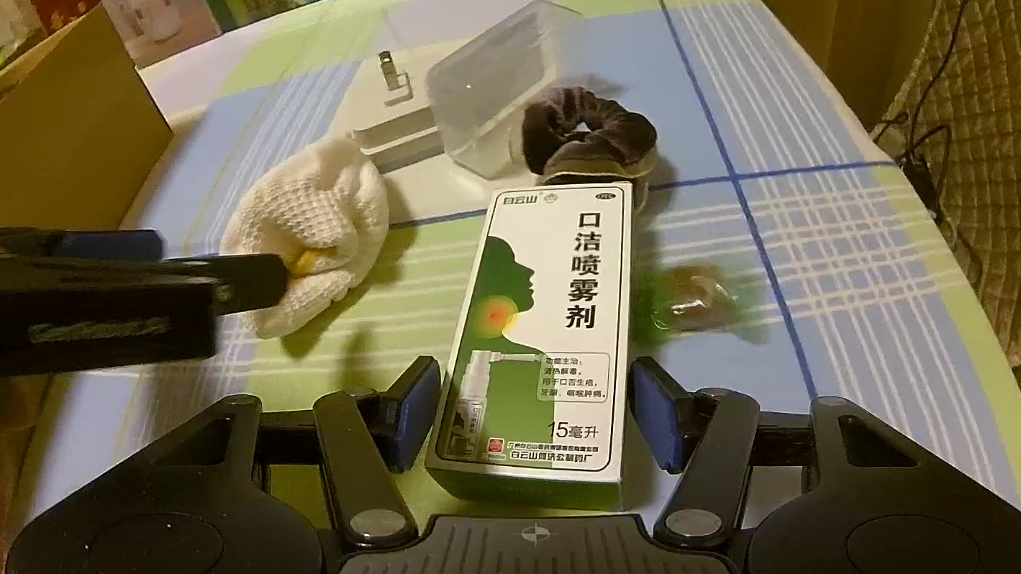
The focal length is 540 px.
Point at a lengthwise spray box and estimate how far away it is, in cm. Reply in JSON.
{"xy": [529, 427], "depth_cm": 12.9}
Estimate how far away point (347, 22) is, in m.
0.43
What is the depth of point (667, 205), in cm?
23.4
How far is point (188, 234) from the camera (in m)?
0.28
